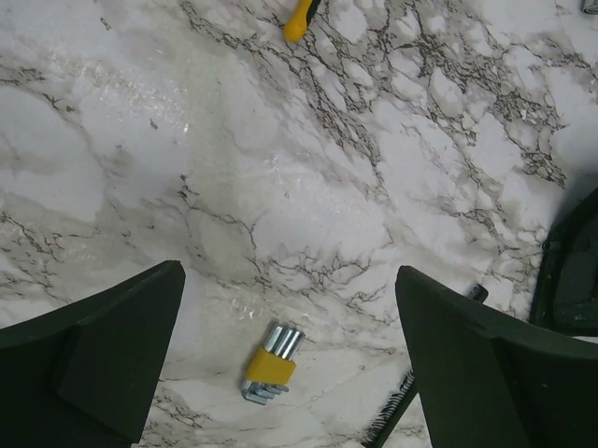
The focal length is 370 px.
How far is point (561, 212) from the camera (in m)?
0.343
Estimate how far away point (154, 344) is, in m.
0.122
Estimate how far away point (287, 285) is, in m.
0.255
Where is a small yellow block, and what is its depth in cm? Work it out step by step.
Position in the image: (268, 368)
Opposite edges: (264, 382), (276, 357)
Apparent size = √((276 − 264)² + (382 − 357)²) = 28 px
Physical size ≈ 2.0 cm
Distance = focal length × physical size ÷ apparent size = 370 × 2.0 ÷ 28 = 26.4 cm
